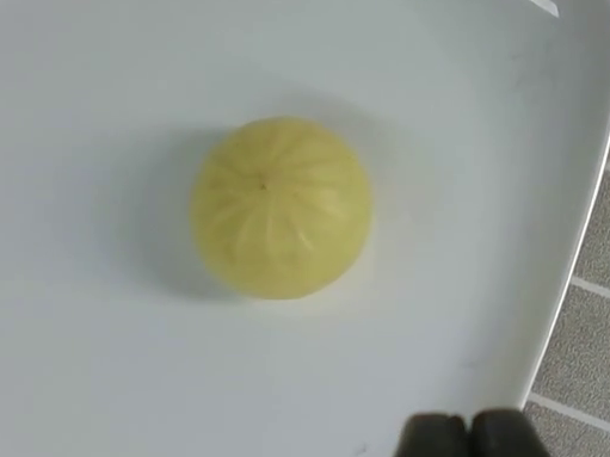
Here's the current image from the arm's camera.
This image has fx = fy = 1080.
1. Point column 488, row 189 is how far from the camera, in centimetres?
around 34.7 centimetres
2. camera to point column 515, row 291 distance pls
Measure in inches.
around 13.2 inches
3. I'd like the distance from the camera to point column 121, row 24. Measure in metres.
around 0.375 metres
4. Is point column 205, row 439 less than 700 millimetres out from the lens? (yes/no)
yes
